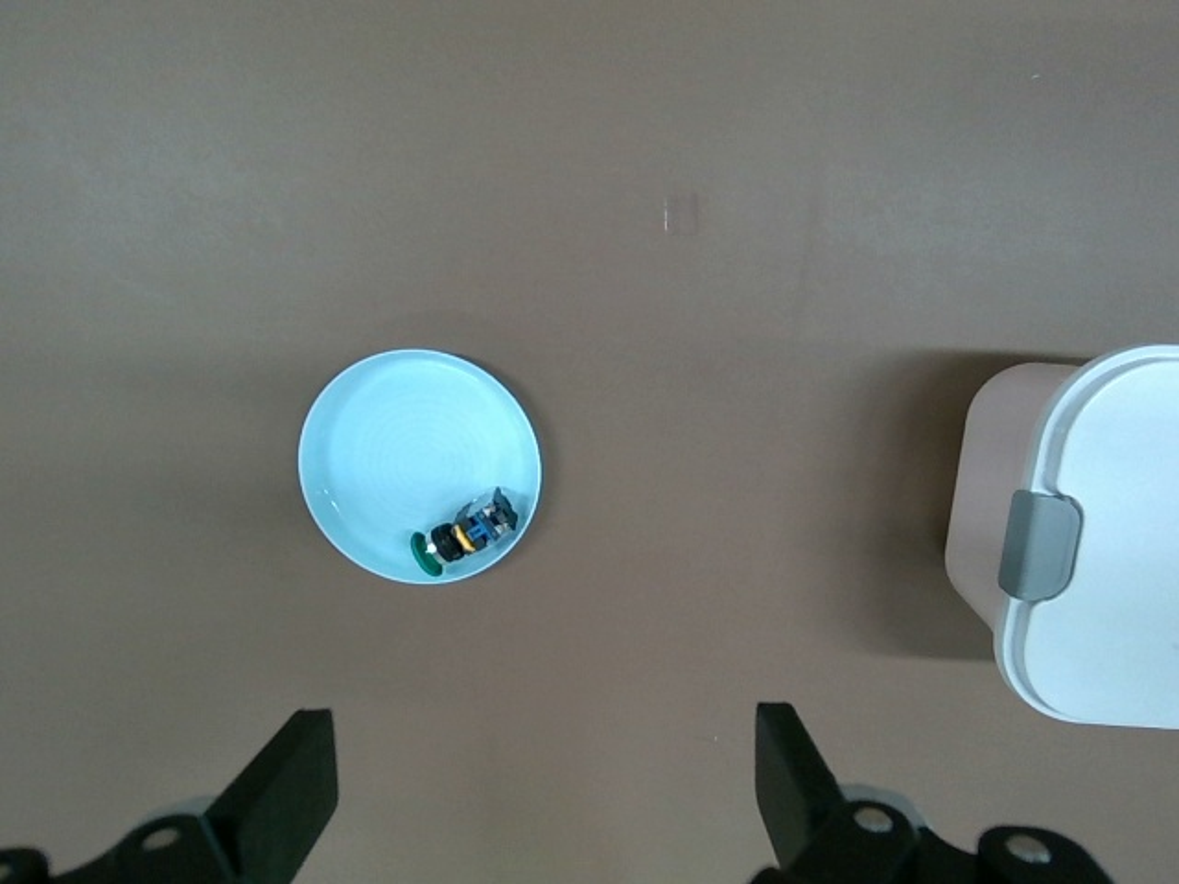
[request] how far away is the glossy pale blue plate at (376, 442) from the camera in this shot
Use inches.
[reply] 22.1 inches
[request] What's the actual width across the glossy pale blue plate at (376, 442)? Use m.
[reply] 0.187 metres
